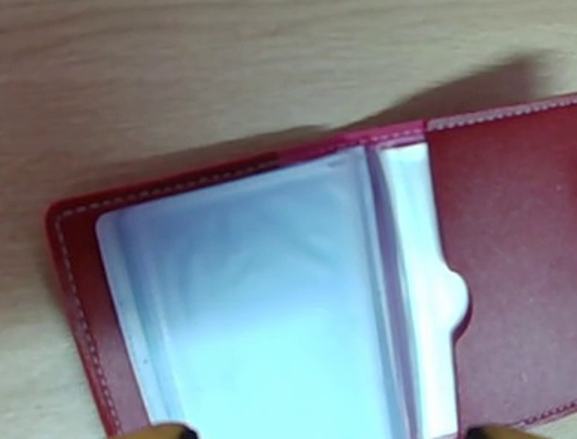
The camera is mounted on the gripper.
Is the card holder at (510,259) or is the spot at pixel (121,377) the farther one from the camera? the card holder at (510,259)
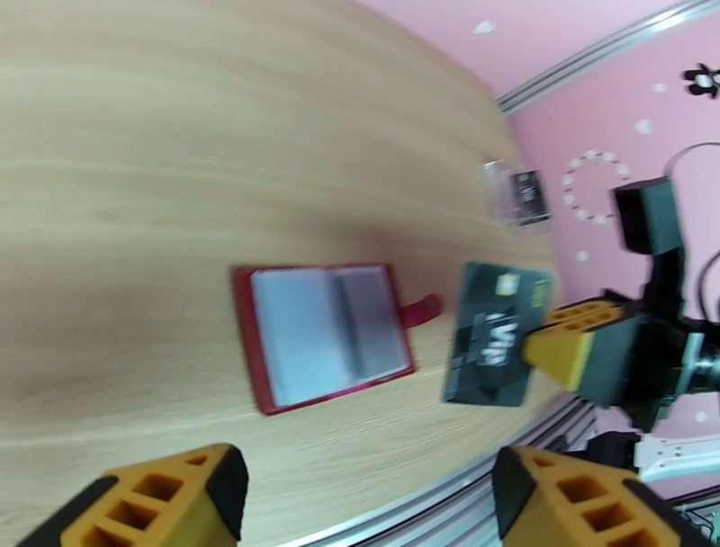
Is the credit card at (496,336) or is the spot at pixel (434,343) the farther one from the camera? the spot at pixel (434,343)
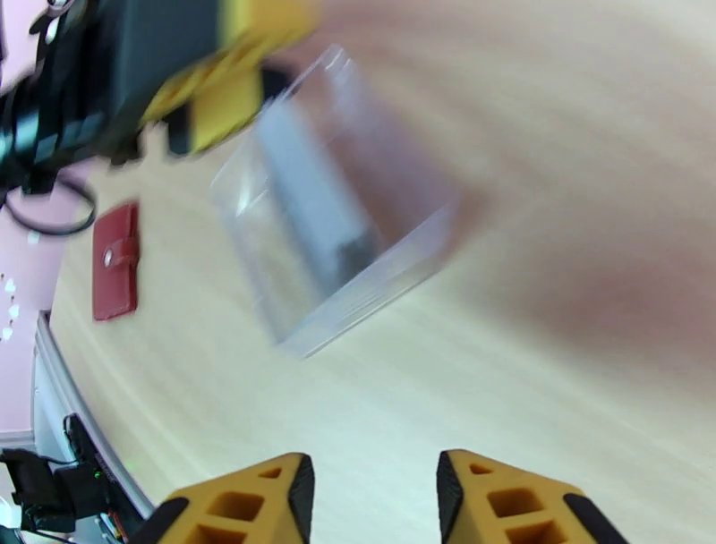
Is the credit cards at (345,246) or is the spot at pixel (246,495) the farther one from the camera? the credit cards at (345,246)
